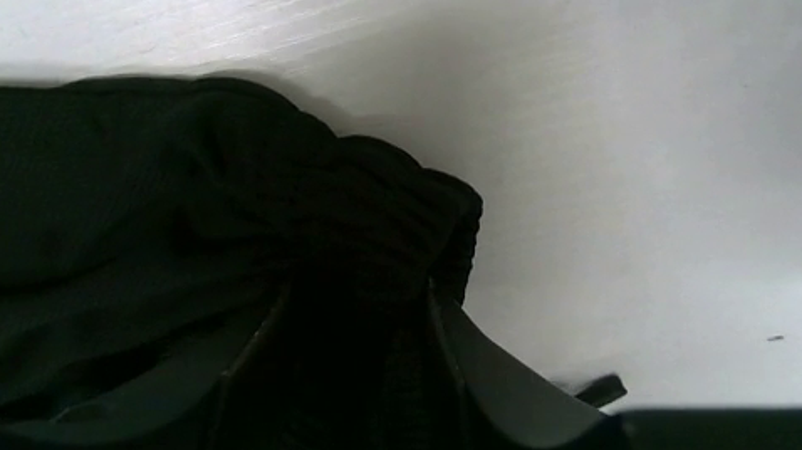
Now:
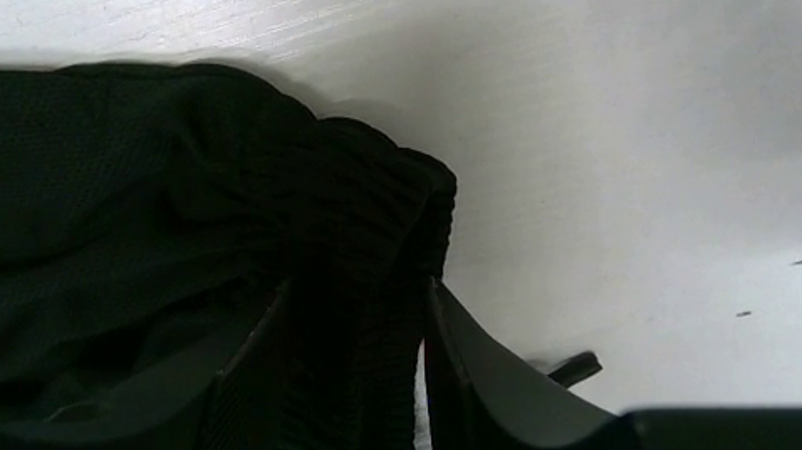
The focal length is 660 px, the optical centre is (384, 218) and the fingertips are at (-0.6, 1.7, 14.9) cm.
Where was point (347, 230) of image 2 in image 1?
[365, 254]
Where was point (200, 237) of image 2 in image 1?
[211, 258]
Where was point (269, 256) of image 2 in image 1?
[283, 277]
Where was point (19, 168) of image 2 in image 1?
[23, 187]
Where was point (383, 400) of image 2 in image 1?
[401, 423]
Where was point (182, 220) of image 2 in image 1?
[197, 240]
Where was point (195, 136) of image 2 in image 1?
[210, 157]
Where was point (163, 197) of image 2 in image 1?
[178, 215]
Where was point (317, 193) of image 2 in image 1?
[335, 214]
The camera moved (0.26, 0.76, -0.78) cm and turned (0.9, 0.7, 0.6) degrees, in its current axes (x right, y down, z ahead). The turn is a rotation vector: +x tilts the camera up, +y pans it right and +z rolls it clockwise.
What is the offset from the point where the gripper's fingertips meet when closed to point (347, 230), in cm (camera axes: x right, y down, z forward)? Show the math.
In image 1: (365, 254)
Lens distortion: small
With the camera's turn undone = (365, 254) rotated by (-0.9, -0.7, -0.6) degrees = (357, 265)
Parallax in y = 265 − 230 = 35 px
Pixels from centre = 265 − 218 = 47 px
Depth = (focal length × move down − pixels from centre × move ahead) ÷ parallax = (660 × 0.76 − 47 × (-0.78)) ÷ 35 = (501.6 − (-36.66)) ÷ 35 = 538.26 ÷ 35 = 15.4 cm
Right of the camera = (x − centre x) × depth ÷ focal length = (347 − 384) × 15.4 ÷ 660 = -0.9 cm
Down from the camera = (y − centre y) × depth ÷ focal length = (230 − 218) × 15.4 ÷ 660 = 0.3 cm
From the fingertips = (right, down, depth) − fingertips = (-0.9, 0.3, 15.4) − (-0.6, 1.7, 14.9) = (-0.3, -1.4, 0.5) cm
Would the fingertips close on that exact spot? maybe
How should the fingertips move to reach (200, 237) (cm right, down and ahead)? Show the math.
In image 1: (211, 258)
Lens distortion: small
With the camera's turn undone = (211, 258) rotated by (-0.9, -0.7, -0.6) degrees = (203, 270)
Parallax in y = 270 − 237 = 33 px
Pixels from centre = 270 − 218 = 52 px
Depth = (focal length × move down − pixels from centre × move ahead) ÷ parallax = (660 × 0.76 − 52 × (-0.78)) ÷ 33 = (501.6 − (-40.56)) ÷ 33 = 542.16 ÷ 33 = 16.4 cm
Right of the camera = (x − centre x) × depth ÷ focal length = (200 − 384) × 16.4 ÷ 660 = -4.6 cm
Down from the camera = (y − centre y) × depth ÷ focal length = (237 − 218) × 16.4 ÷ 660 = 0.5 cm
From the fingertips = (right, down, depth) − fingertips = (-4.6, 0.5, 16.4) − (-0.6, 1.7, 14.9) = (-4.0, -1.2, 1.5) cm
Would the fingertips close on that exact spot? no
